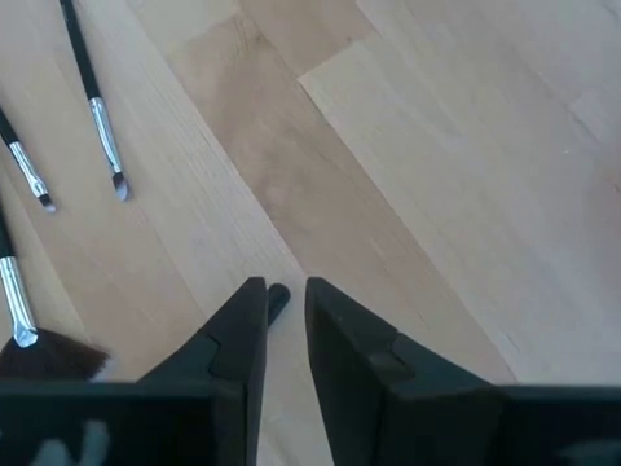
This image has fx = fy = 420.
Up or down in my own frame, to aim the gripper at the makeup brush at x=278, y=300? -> down
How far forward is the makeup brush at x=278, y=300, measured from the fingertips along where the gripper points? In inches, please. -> ~2.2 inches
